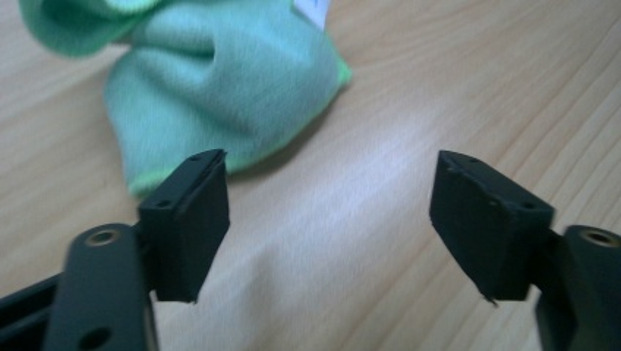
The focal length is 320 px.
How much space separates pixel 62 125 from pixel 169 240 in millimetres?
156

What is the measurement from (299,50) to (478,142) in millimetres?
109

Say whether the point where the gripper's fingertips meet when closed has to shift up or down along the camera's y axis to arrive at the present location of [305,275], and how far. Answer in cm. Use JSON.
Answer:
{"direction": "down", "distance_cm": 3.8}

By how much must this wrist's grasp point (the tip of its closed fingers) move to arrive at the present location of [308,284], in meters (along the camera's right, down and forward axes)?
(-0.011, 0.041, 0.026)

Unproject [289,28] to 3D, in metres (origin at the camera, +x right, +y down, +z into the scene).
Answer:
(-0.010, -0.074, 0.159)

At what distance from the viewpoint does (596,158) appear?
0.559 feet

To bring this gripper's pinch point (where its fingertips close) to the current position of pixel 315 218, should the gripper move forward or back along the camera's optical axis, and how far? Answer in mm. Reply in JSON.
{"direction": "forward", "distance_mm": 40}

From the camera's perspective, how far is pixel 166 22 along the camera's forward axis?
148 mm

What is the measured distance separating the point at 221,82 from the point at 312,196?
0.068 m

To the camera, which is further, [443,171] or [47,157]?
[47,157]

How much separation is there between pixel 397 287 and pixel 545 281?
0.247 ft

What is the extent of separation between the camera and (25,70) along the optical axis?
19.6 cm

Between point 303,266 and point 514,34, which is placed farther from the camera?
point 514,34

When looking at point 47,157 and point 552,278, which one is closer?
point 552,278

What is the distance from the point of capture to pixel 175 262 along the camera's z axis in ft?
0.241

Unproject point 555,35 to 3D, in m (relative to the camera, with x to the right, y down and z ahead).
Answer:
(0.171, -0.097, 0.218)

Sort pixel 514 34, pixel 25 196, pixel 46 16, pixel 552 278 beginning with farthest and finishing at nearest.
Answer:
pixel 514 34 > pixel 25 196 > pixel 46 16 > pixel 552 278

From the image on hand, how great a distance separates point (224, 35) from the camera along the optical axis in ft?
0.468

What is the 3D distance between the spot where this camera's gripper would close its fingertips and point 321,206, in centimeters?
4.4

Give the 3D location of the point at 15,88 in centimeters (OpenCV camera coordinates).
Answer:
(-17.6, -5.2, 18.9)

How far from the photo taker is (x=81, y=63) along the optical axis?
0.200 metres

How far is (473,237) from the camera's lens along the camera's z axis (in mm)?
84

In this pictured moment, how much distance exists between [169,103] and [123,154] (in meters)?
0.032

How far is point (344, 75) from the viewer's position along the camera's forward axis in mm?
188

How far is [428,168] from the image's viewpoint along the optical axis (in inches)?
6.55

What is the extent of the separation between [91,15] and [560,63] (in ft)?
0.885

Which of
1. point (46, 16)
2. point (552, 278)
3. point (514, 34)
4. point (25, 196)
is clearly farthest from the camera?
point (514, 34)
